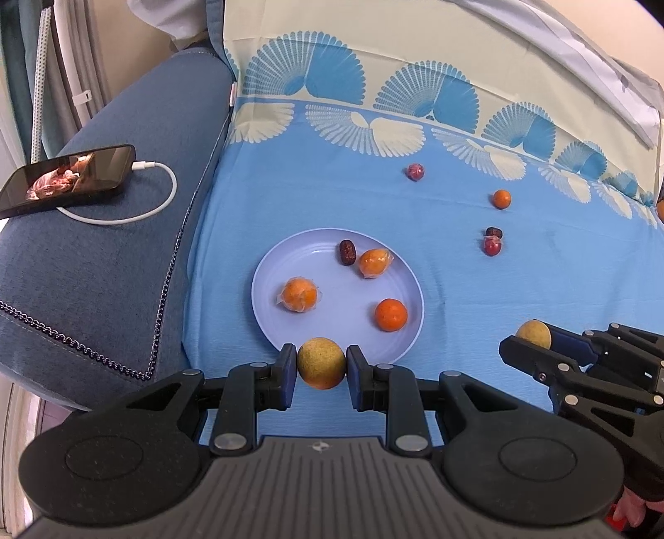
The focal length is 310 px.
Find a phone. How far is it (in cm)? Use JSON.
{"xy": [91, 176], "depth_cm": 20.8}
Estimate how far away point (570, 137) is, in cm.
62.0
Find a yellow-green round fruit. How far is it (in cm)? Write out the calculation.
Location: (321, 360)
Endpoints: (321, 337), (321, 389)
Span in the image = 389 − 337 = 52 px
Actual span ≈ 2.4 cm
Distance = focal length × actual span ÷ span in the image = 310 × 2.4 ÷ 52 = 14.3 cm
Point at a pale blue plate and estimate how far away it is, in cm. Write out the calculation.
Location: (342, 317)
Endpoints: (253, 279), (424, 307)
Span in the image = √((424 − 253)² + (307 − 279)²) = 173 px
Actual span ≈ 19.7 cm
Distance = focal length × actual span ÷ span in the image = 310 × 19.7 ÷ 173 = 35.3 cm
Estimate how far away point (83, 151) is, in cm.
22.5
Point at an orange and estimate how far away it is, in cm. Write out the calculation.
Location: (390, 311)
Endpoints: (374, 315), (407, 315)
Span in the image = 407 − 374 = 33 px
Actual span ≈ 3.7 cm
Distance = focal length × actual span ÷ span in the image = 310 × 3.7 ÷ 33 = 34.8 cm
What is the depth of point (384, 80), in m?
0.564
